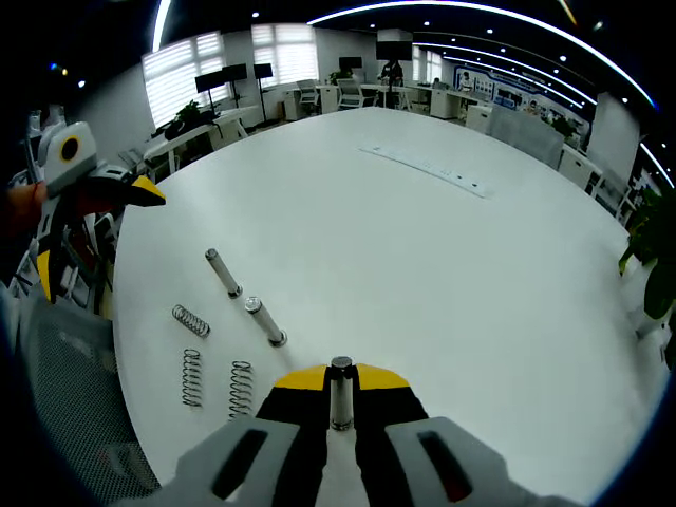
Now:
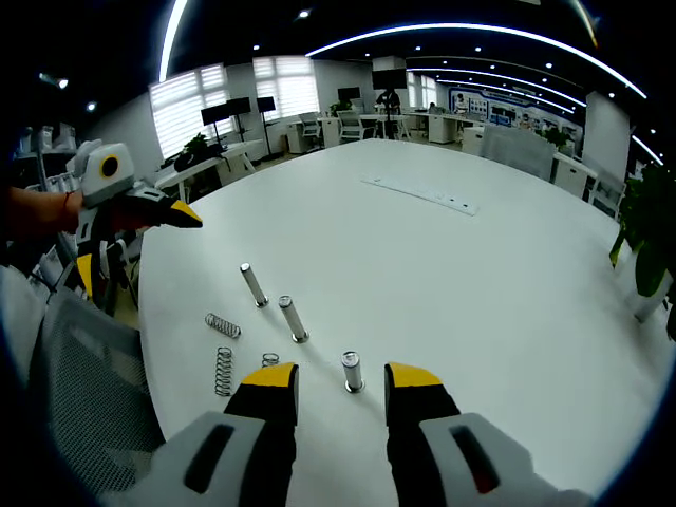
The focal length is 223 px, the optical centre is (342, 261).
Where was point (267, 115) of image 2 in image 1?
[264, 82]
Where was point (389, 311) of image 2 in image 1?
[384, 312]
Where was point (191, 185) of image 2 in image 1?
[182, 153]
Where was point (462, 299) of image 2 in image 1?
[470, 301]
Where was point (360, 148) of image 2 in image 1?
[360, 116]
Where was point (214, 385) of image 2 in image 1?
[182, 392]
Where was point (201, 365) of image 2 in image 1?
[169, 368]
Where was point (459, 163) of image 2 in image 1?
[465, 139]
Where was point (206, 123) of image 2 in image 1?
[200, 90]
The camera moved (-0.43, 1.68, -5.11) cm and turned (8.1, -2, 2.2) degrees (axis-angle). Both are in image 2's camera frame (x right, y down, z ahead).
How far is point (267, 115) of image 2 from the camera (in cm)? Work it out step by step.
Match in image 1: (264, 82)
Lens distortion: too large to triangulate
Estimated depth ≈ 396.2 cm
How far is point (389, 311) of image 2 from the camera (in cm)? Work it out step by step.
Match in image 1: (384, 312)
Lens distortion: small
Without the rotation = (384, 312) rotated by (-8.1, 2, -2.2) degrees = (397, 345)
Parallax in y = 345 − 311 = 34 px
Pixels from centre = 345 − 261 = 84 px
Depth = (focal length × move down − pixels from centre × move ahead) ÷ parallax = (223 × 1.68 − 84 × (-5.11)) ÷ 34 = (374.64 − (-429.24)) ÷ 34 = 803.88 ÷ 34 = 23.6 cm
